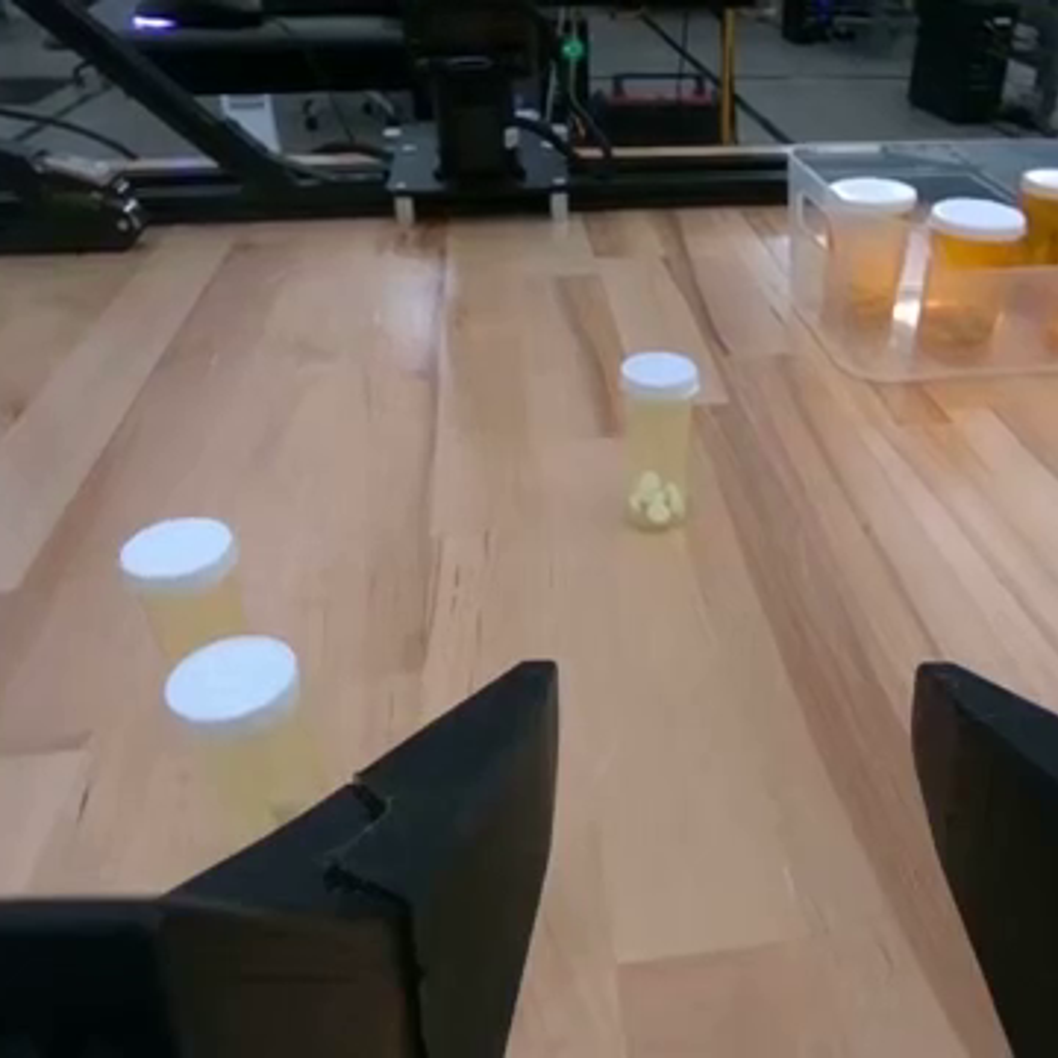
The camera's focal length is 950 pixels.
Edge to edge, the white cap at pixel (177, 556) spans 1.1 inches.
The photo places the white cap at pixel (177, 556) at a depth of 9.4 inches.
